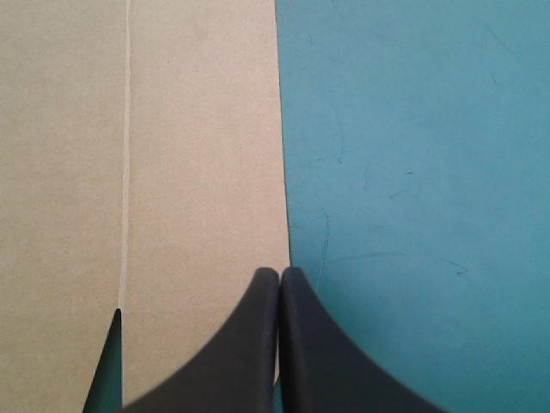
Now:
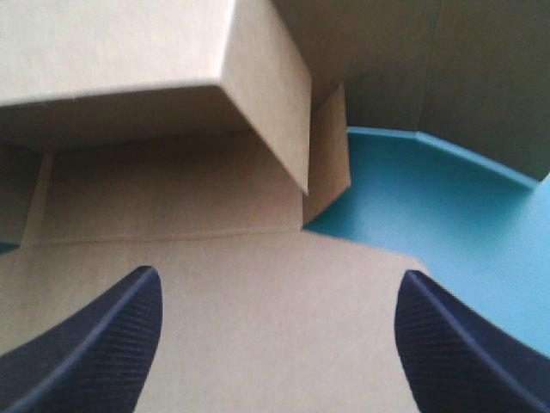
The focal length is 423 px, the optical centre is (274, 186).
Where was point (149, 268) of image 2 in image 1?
on the gripper
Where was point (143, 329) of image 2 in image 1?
on the gripper
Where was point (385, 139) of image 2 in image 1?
out of view
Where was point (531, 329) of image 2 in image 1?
[448, 191]
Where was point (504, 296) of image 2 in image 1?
[422, 156]
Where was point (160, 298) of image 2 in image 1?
on the gripper
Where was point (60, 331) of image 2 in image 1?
on the gripper
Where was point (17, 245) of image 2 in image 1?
out of view
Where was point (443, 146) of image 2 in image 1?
out of view
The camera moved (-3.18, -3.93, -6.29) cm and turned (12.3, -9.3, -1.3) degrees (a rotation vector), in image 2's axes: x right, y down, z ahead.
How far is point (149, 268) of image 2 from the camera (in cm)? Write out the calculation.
Same point in image 1: it moves with the camera, so can't triangulate
Estimated depth ~ 11.4 cm
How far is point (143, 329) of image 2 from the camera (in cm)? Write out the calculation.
Same point in image 1: it moves with the camera, so can't triangulate
Estimated depth ~ 10.7 cm
